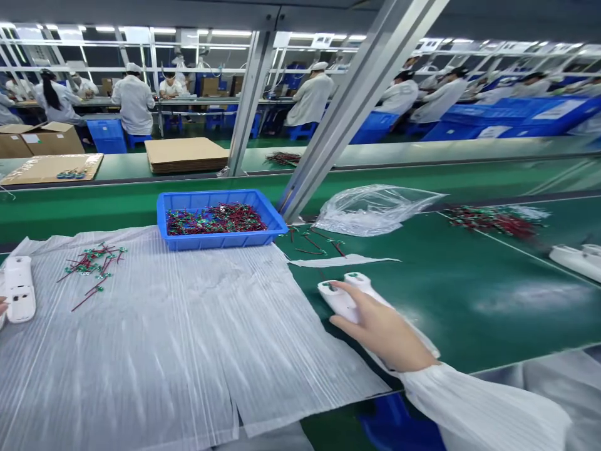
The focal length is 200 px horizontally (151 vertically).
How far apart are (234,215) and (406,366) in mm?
367

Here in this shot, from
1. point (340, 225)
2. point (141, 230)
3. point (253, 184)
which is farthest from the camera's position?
point (253, 184)

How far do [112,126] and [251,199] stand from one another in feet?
9.04

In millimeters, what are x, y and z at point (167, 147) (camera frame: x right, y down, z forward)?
(-472, -426, 664)

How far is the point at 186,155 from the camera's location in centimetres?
67.1

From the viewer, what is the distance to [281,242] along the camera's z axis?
0.48 m

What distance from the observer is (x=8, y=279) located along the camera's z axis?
0.14 metres

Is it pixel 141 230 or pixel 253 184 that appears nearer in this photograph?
pixel 141 230

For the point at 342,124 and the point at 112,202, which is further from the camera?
the point at 112,202

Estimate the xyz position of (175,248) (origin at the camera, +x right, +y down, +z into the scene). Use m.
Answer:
(-0.222, 0.063, 0.342)

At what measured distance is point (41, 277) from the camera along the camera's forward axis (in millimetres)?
181

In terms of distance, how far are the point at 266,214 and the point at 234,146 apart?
1.187 ft

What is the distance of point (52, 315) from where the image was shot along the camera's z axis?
162 millimetres

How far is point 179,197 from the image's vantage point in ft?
1.30

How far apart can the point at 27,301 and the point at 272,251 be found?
447mm

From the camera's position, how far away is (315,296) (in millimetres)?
393

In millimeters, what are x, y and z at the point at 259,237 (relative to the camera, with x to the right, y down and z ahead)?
(-69, 32, 411)

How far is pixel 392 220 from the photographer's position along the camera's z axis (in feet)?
1.91

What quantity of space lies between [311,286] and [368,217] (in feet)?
0.95

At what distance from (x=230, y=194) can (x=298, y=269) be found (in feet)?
0.84

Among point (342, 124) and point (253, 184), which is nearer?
point (342, 124)

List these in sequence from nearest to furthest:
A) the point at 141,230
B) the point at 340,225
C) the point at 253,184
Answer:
1. the point at 141,230
2. the point at 340,225
3. the point at 253,184

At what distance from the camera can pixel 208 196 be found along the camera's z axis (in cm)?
44.2
